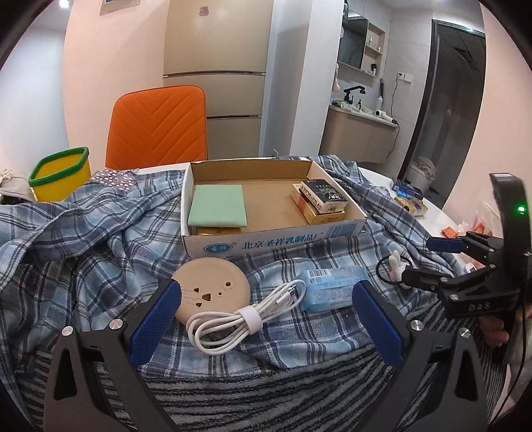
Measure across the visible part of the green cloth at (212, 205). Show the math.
Actual span ≈ 7.0 cm
Opposite edges: (191, 205), (244, 206)
Span in the image = √((244 - 191)² + (206 - 205)²) = 53 px
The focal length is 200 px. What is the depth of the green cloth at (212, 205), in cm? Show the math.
Depth = focal length × actual span / span in the image = 200 × 7.0 / 53 = 26.4 cm
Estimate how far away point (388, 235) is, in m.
0.301
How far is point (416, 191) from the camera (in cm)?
43.3
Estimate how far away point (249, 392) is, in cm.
9.8
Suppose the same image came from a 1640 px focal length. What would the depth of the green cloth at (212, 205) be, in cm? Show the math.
Depth = focal length × actual span / span in the image = 1640 × 7.0 / 53 = 216.6 cm
